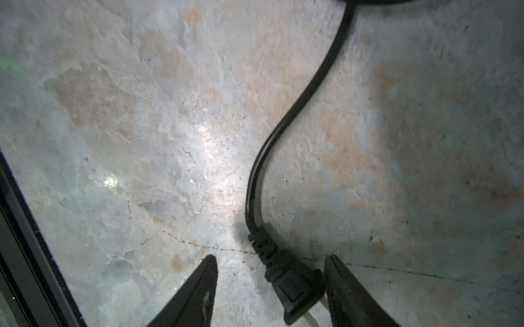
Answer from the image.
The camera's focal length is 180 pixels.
> The black plug: nearer than 0.03 m to the end effector's fingertips?
Yes
